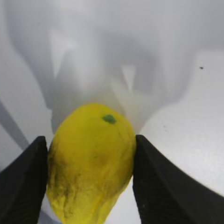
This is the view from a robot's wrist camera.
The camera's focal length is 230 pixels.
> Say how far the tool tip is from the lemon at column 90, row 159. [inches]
0.6 inches.
